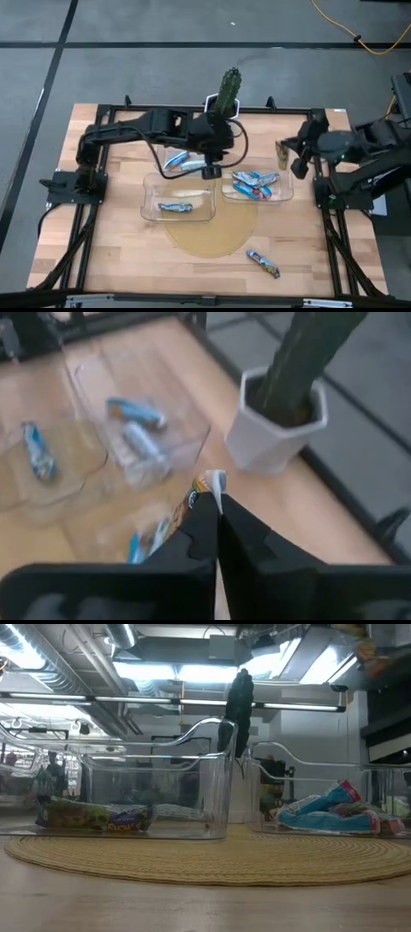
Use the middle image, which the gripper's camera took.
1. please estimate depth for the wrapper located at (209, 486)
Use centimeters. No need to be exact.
approx. 11 centimeters
